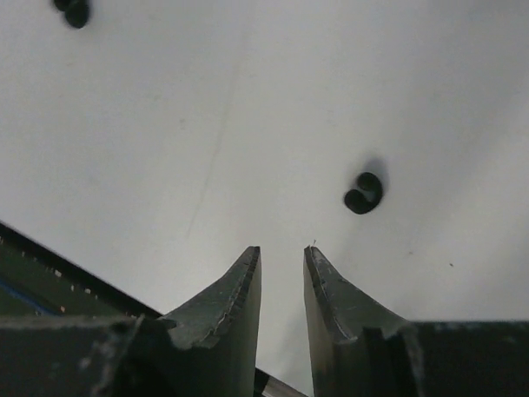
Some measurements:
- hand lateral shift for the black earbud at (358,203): 0.048 meters to the right.
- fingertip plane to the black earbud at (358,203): 0.074 meters.
